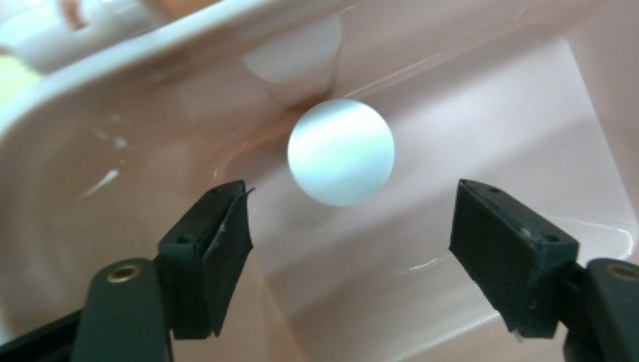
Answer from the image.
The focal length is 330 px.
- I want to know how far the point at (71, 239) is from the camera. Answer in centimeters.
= 6.9
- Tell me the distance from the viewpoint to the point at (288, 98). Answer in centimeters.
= 15.2
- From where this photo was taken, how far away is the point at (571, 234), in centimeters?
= 18.6
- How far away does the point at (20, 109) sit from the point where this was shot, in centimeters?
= 5.0
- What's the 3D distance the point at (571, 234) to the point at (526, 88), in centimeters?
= 8.8
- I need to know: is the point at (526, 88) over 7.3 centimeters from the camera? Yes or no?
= Yes
